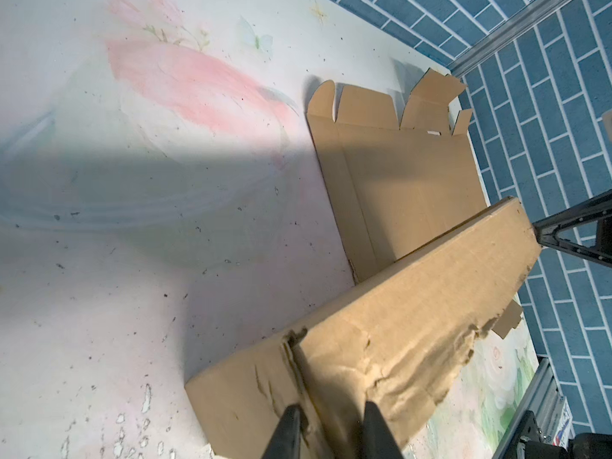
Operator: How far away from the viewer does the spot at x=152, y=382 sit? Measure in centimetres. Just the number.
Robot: 20.0
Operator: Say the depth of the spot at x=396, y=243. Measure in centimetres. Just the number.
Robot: 39.9
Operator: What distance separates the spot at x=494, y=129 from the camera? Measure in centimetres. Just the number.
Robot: 72.5
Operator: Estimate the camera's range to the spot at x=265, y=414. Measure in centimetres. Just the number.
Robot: 12.0
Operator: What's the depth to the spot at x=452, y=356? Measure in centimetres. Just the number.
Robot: 12.3
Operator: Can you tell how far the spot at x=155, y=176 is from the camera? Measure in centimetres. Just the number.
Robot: 24.0
